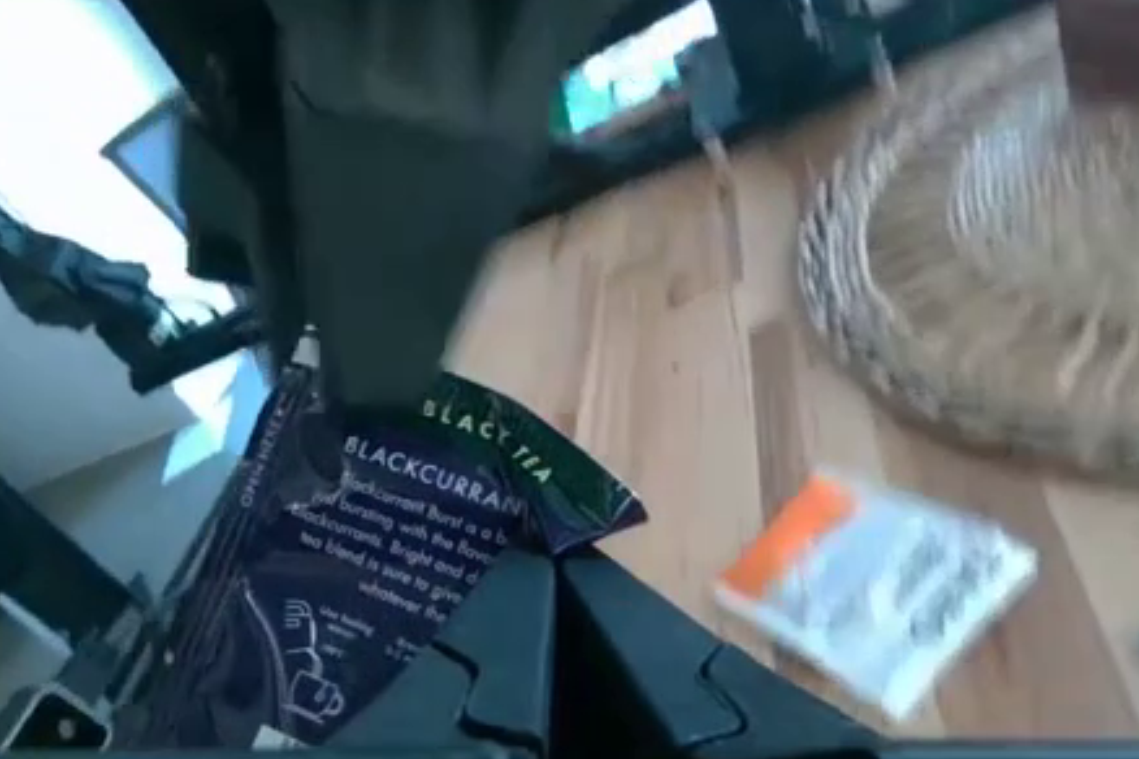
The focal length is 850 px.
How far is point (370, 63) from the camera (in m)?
0.102
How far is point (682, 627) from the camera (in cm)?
7.8
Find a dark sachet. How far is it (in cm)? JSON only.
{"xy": [375, 502], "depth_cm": 11.3}
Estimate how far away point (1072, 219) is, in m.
0.334
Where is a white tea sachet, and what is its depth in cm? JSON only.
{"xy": [877, 575], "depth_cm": 26.4}
